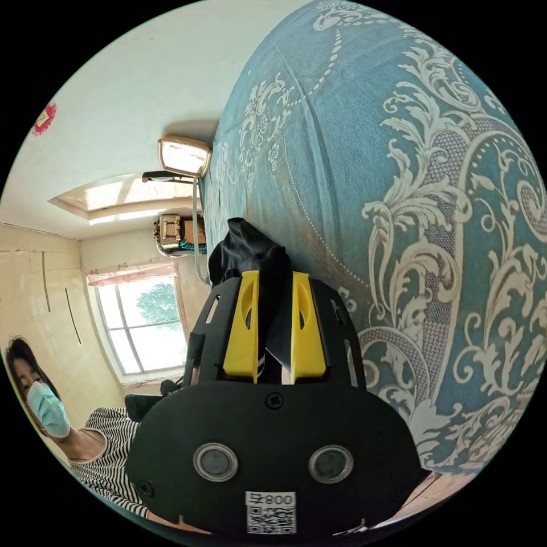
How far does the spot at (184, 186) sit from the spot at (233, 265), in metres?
2.214 m
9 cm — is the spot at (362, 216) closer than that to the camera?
no
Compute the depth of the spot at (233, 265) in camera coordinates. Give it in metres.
0.602 m
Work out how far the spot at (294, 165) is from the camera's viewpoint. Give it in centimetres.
24.7 cm
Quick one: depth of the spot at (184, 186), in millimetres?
1923 mm
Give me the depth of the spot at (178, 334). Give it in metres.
4.110 m
